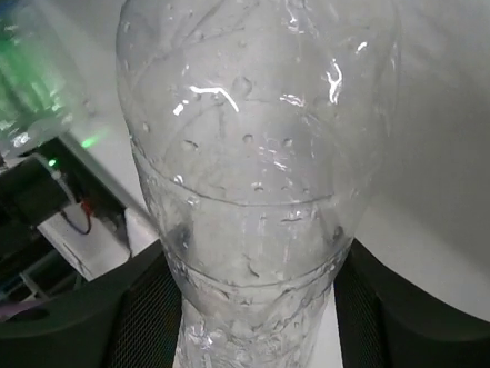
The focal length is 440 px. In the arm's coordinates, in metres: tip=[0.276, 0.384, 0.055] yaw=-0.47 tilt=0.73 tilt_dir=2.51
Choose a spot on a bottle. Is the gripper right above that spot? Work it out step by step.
Bottle: at (257, 53)
Going straight down, the gripper lands at: (340, 166)
Error right in the picture ≈ 0.013 m, after correcting for the viewing angle (in raw pixels, the point is left of the landing spot)
Error up in the picture ≈ 0.076 m
Picture right, in the arm's axes = (cos(yaw), sin(yaw)) = (cos(-0.47), sin(-0.47)) = (0.892, -0.453)
Picture up, in the arm's axes = (-sin(yaw), cos(yaw)) = (0.453, 0.892)
Move = error right × picture right + error up × picture up = 0.013 × (0.892, -0.453) + 0.076 × (0.453, 0.892) = (0.046, 0.062) m
Goal = tip + move = (0.276, 0.384) + (0.046, 0.062) = (0.322, 0.446) m
Distance to move = √(0.046² + 0.062²) = 0.077 m
Lined up (within 0.02 m)? 0.077 ≥ 0.02, so no
